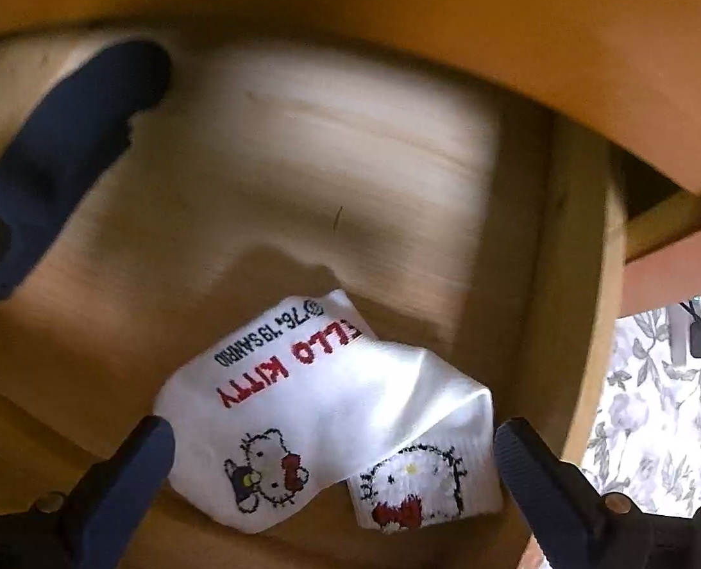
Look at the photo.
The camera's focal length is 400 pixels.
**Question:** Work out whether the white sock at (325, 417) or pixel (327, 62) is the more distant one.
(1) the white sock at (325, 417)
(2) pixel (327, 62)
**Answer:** (2)

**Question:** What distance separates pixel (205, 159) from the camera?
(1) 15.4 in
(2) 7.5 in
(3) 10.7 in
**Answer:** (2)

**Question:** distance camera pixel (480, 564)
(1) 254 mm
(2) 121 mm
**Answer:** (2)

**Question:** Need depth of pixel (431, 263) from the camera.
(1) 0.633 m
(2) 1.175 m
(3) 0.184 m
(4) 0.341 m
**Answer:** (3)

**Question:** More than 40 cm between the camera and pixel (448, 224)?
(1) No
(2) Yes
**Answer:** (1)

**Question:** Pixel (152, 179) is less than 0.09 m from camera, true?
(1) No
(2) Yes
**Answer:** (1)

